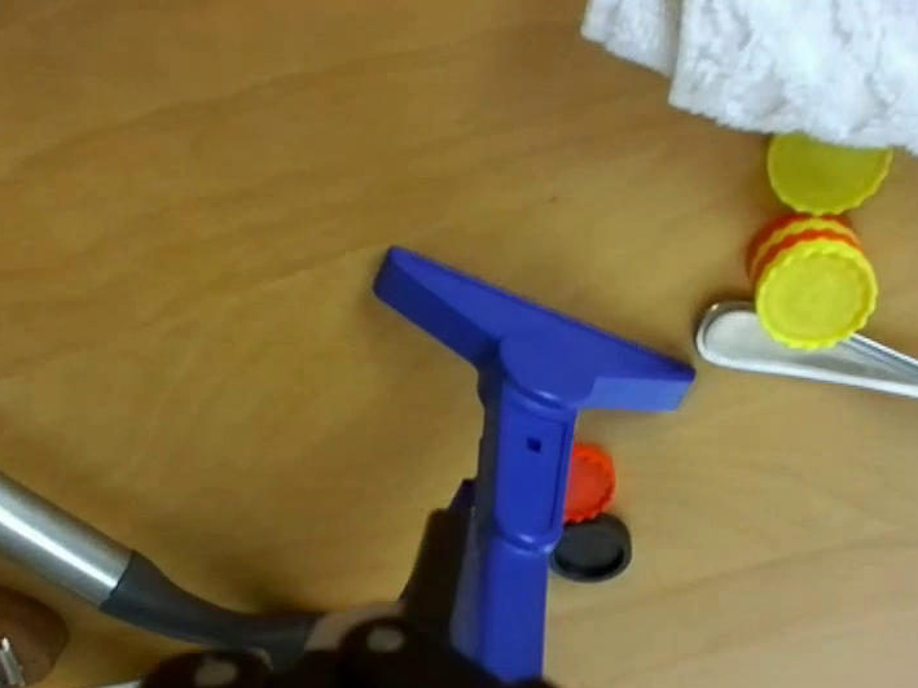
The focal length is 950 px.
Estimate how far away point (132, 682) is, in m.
0.413
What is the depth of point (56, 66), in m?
0.242
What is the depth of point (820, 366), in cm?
29.6
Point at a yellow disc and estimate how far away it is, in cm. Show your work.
Pixel: (826, 176)
Endpoints: (766, 166), (878, 186)
Size in the image = √((878 - 766)² + (186 - 166)²) = 114 px
Real size ≈ 3.1 cm
Depth = focal length · real size / size in the image = 950 · 3.1 / 114 = 25.8 cm
